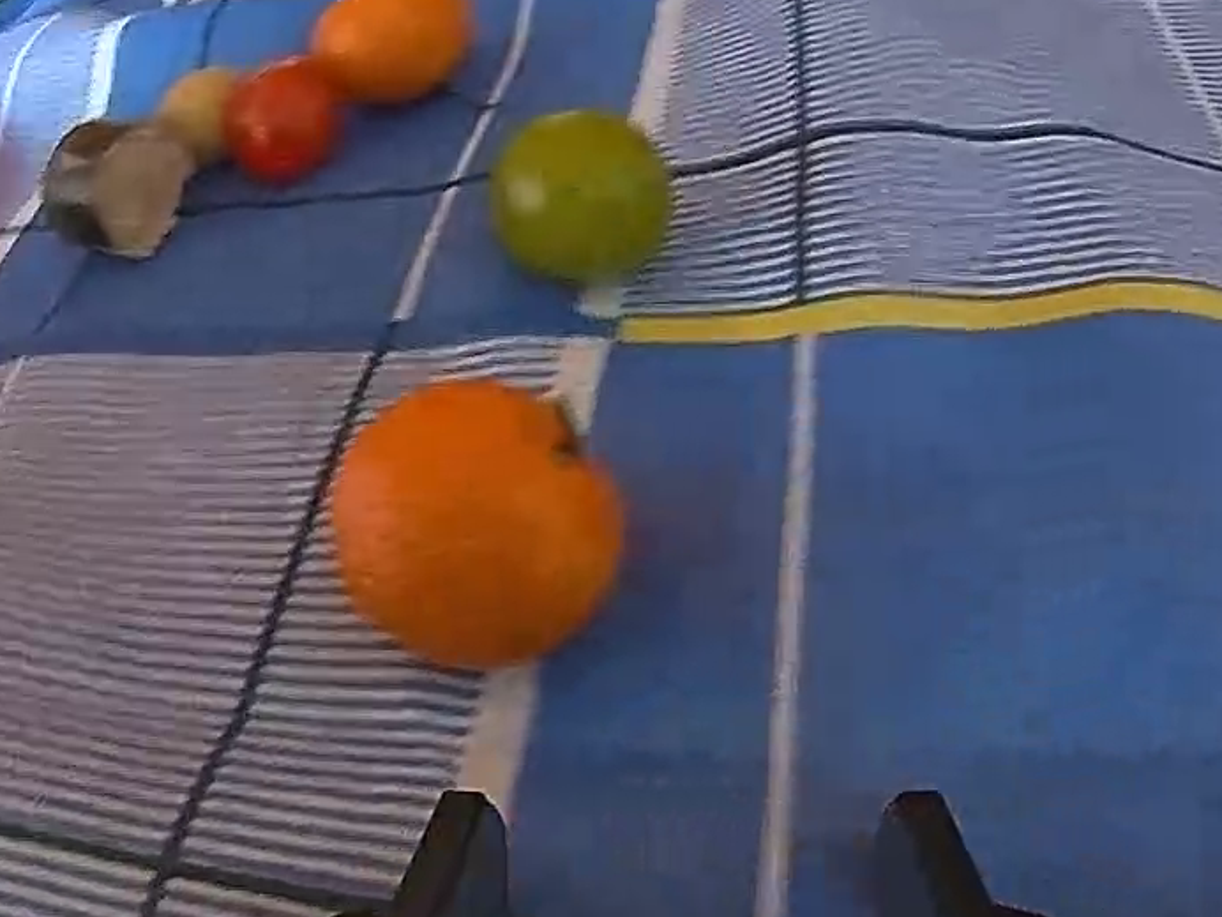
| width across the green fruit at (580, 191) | 0.032 metres |
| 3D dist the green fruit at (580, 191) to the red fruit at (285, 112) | 0.095 metres |
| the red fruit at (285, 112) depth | 0.227 metres |
